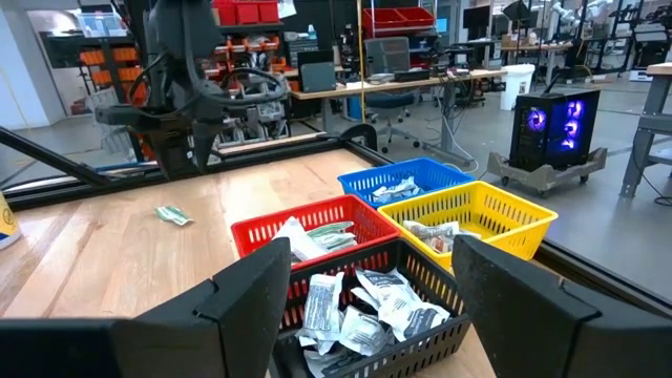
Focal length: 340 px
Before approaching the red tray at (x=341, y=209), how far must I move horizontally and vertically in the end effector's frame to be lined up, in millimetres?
5 millimetres to the left and 112 millimetres down.
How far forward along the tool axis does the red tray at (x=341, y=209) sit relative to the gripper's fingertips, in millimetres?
Approx. 291 millimetres.
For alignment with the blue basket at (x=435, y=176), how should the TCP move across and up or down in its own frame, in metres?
0.133 metres to the right and 0.100 metres down.
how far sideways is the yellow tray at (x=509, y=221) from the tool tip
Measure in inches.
7.3 inches to the right.
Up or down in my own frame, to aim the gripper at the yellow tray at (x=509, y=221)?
Down.
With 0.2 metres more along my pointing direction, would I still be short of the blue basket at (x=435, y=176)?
Yes.
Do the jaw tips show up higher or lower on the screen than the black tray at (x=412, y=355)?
Higher.
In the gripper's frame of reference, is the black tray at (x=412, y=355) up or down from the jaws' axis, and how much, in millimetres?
136 millimetres down.
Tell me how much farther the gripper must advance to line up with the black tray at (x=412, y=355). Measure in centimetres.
Approx. 8.8 centimetres.
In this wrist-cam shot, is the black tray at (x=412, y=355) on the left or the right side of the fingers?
Right.
